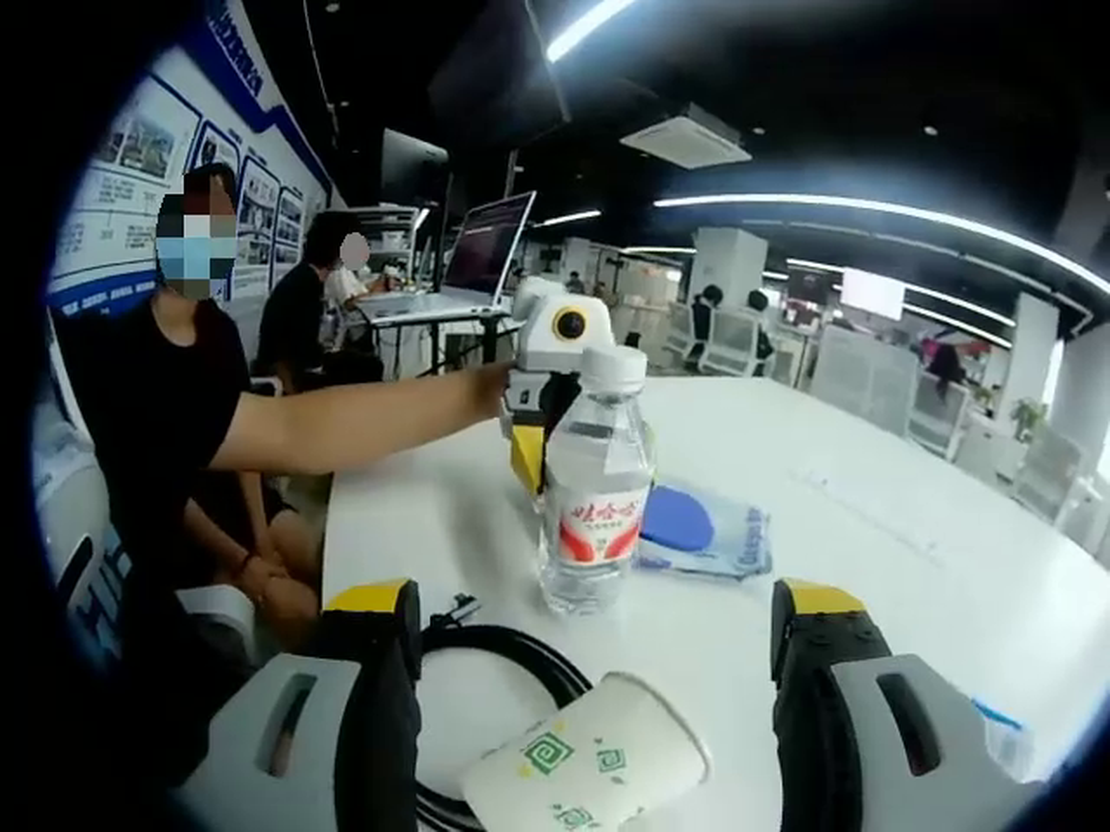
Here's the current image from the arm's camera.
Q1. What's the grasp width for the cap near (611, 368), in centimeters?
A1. 3.1 cm

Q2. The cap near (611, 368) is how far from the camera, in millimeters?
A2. 172 mm

